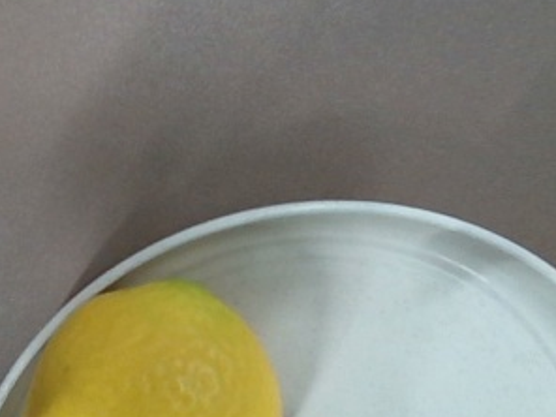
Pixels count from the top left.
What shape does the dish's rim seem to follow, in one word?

Round

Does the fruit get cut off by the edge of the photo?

Yes, its lower part runs out of the frame.

What's the range from the camera to the plate at (x=496, y=370)?

approximately 0.224 m

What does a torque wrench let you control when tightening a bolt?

How much torque is applied

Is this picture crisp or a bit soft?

It looks a bit soft, with little fine detail.

How far from the spot at pixel (x=440, y=318) is the spot at pixel (x=98, y=278)?

approximately 0.100 m

